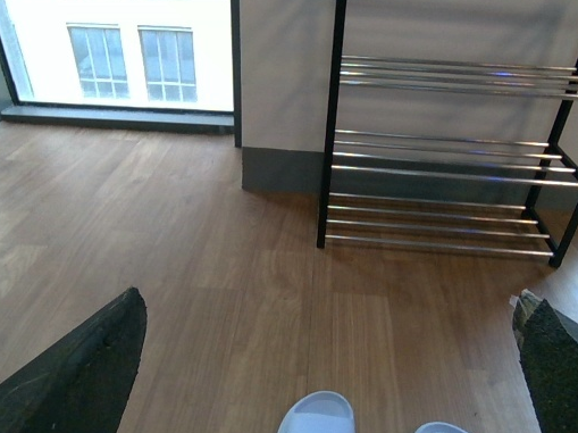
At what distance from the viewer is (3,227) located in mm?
982

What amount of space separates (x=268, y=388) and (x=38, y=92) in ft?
5.283

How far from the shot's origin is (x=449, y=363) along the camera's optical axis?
2.333 feet

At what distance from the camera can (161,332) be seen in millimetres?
749

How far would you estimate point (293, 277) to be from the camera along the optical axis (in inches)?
33.88

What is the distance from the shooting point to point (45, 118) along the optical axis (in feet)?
4.858

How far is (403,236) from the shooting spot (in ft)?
3.174

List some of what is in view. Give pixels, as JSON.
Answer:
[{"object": "rack", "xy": [455, 157]}, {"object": "window", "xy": [116, 15]}]

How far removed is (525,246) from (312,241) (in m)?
0.442

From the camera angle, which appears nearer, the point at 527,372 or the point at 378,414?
the point at 527,372

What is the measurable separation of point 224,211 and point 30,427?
985mm

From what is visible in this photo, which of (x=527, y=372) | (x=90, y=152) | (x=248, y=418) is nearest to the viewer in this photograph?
(x=527, y=372)

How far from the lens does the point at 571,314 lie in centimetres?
79.4

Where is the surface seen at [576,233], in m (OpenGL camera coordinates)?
(0.622, -0.037, -0.980)

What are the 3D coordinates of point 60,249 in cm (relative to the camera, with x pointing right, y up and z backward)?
(-46.8, -6.7, -92.0)

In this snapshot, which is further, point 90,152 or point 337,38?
point 90,152

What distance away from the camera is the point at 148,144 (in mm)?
1335

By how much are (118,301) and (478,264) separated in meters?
0.906
